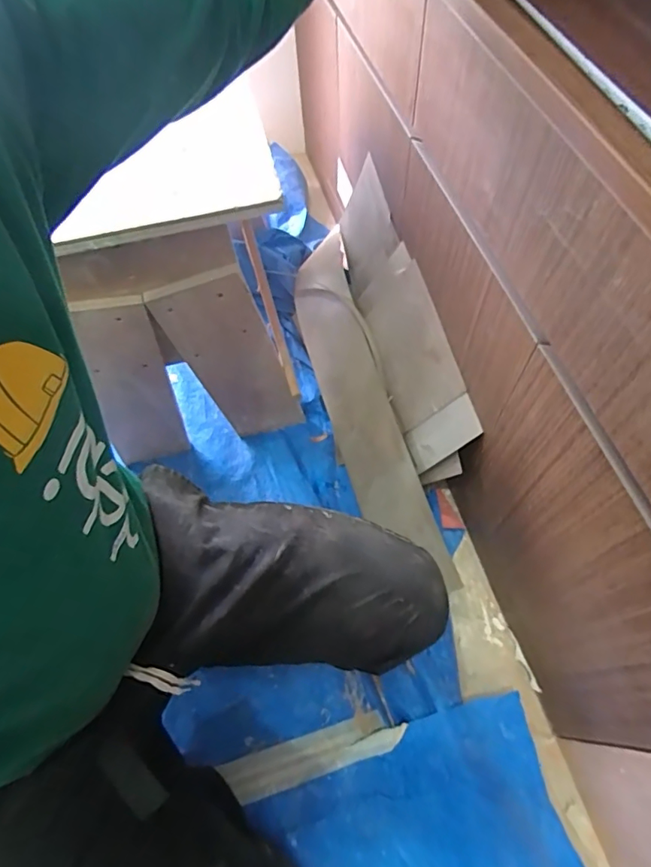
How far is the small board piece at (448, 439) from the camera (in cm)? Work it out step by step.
Endpoints: (412, 456), (475, 412)
Actual size: about 12.4 cm
Apparent size = sqrt((475 - 412)^2 + (456 - 412)^2) = 77 px
Focal length: about 500 px
Depth = focal length * actual size / apparent size = 500 * 12.4 / 77 = 80.5 cm
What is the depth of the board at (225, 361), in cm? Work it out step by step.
Endpoints: (187, 279), (261, 433)
Actual size: about 29.0 cm
Apparent size = sqrt((261 - 187)^2 + (433 - 279)^2) = 171 px
Depth = focal length * actual size / apparent size = 500 * 29.0 / 171 = 84.8 cm
